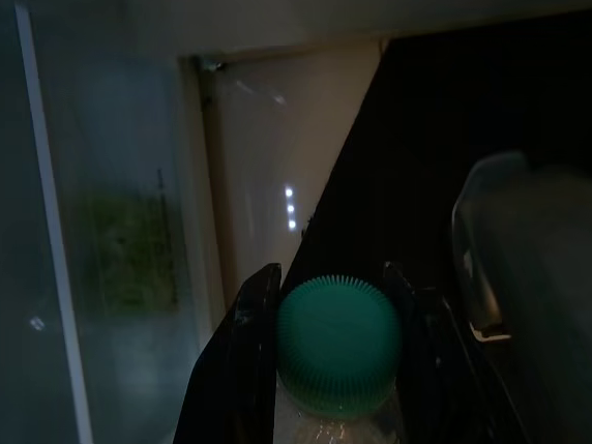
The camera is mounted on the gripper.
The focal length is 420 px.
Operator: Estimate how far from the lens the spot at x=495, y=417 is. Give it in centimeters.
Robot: 6.2 cm
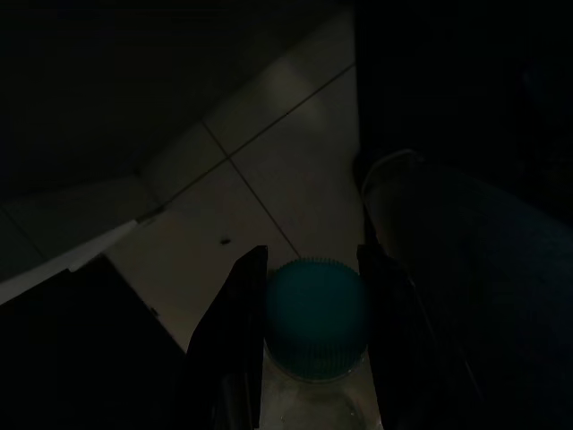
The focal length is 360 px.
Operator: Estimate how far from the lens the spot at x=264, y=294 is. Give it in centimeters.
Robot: 9.0 cm
